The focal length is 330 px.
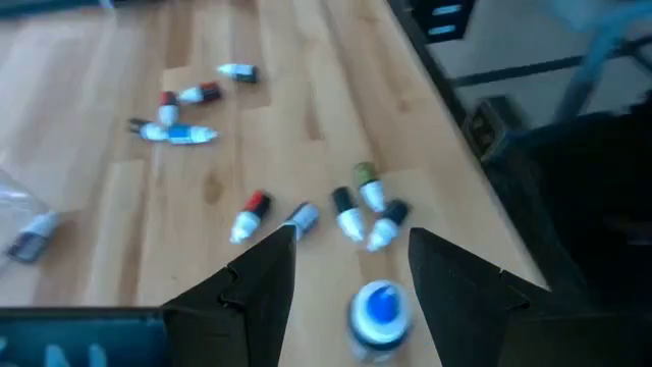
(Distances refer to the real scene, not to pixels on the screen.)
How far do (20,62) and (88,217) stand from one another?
29.8 cm

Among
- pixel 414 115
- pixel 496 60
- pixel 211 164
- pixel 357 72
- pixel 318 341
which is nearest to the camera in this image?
pixel 318 341

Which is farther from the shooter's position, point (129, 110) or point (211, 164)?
point (129, 110)

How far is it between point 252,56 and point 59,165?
24.9 centimetres

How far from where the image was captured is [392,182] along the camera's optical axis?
0.316m

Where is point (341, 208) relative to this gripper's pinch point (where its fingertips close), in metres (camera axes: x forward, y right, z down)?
(0.177, 0.001, 0.000)

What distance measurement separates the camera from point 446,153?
0.332 metres

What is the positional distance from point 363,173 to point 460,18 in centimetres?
51.4

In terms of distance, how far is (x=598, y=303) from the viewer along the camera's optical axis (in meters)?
0.248

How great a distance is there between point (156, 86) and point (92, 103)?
76 mm

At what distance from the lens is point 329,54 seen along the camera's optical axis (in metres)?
0.424

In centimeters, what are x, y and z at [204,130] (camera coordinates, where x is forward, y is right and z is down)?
(34.0, -12.8, -5.7)

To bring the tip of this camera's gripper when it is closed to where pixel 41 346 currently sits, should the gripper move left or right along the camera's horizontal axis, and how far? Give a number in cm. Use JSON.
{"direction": "left", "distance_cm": 4.0}

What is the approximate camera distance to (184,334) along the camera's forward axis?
0.035 meters

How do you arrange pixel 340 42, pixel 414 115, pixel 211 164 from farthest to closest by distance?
pixel 340 42
pixel 414 115
pixel 211 164

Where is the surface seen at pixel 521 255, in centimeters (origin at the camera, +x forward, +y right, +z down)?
(27.3, 16.1, 5.8)

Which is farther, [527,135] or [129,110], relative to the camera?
[129,110]

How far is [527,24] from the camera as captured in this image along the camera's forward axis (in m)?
1.587

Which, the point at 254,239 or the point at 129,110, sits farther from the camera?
the point at 129,110

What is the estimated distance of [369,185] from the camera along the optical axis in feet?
0.975

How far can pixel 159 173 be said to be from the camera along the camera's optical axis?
0.331 metres

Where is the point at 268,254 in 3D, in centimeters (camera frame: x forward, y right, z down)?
(8.1, -1.5, 1.7)

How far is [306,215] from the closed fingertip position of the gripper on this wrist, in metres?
0.173

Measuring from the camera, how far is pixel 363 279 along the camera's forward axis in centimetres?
26.6

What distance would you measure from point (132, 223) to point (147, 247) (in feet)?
0.101

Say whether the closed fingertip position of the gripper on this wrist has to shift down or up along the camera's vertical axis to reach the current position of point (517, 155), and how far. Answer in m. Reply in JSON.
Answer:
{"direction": "up", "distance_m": 0.045}

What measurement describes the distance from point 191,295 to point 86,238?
30.5cm
